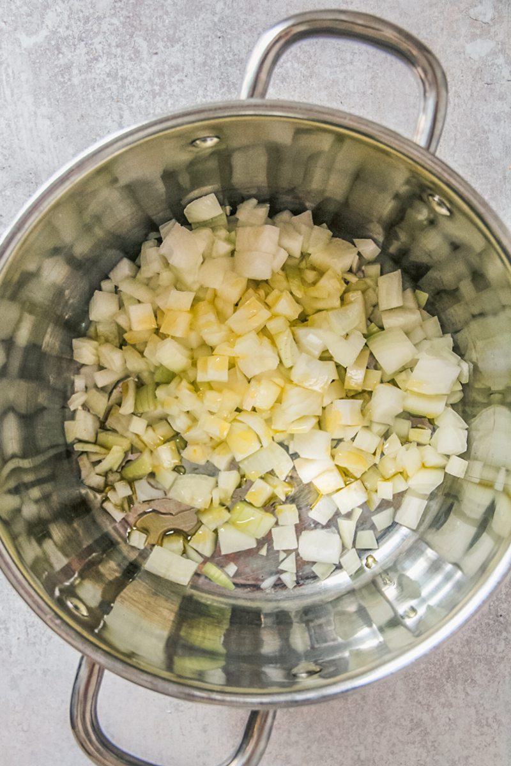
<question>Give me the range from the camera to the curved metal handle loop at <366, 34>.</question>
<answer>around 0.407 m</answer>
<question>I'd like the real length of the curved metal handle loop at <366, 34>, please.</question>
<answer>around 0.088 m</answer>
